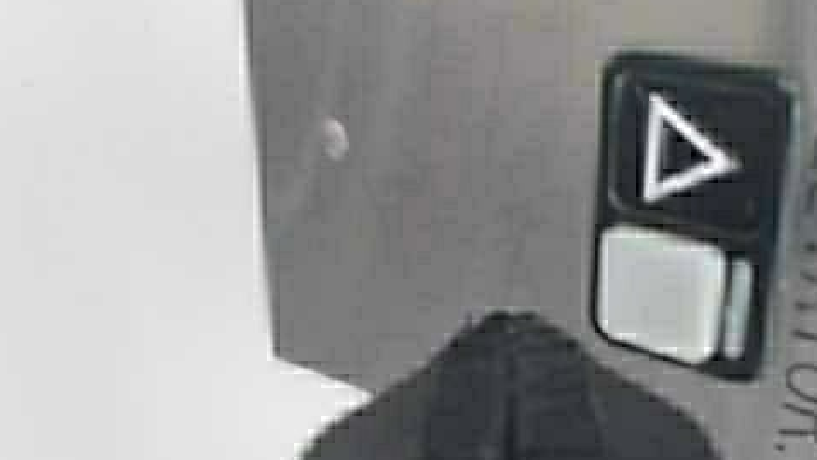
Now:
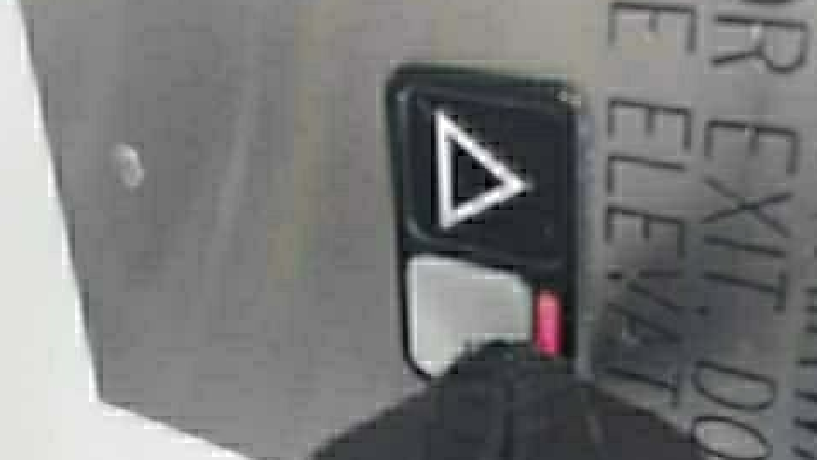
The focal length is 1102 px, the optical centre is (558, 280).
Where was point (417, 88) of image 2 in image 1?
[635, 73]
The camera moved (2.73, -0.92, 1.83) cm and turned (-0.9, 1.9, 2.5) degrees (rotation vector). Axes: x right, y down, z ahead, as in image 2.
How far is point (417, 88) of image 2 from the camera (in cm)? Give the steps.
Same point in image 1: (635, 73)
Lens distortion: small
Without the rotation = (635, 73) rotated by (0.9, -1.9, -2.5) degrees = (589, 53)
Shift in x = 589 − 417 = 172 px
Pixels from centre = 589 − 558 = 31 px
Depth = (focal length × move right − pixels from centre × move ahead) ÷ shift = (1102 × 2.73 − 31 × 1.83) ÷ 172 = (3008.46 − 56.73) ÷ 172 = 2951.73 ÷ 172 = 17.2 cm
